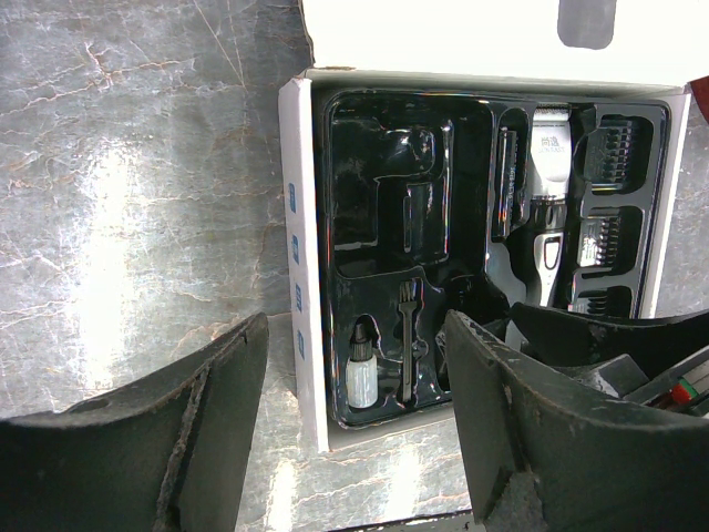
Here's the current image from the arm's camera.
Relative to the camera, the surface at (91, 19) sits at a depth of 21.3 cm.
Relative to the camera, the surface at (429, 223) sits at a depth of 26.8 cm.
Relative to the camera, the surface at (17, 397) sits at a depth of 24.1 cm.
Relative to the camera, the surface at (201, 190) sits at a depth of 25.0 cm.
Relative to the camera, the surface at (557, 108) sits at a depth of 28.1 cm.
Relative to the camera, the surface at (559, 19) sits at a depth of 24.1 cm.
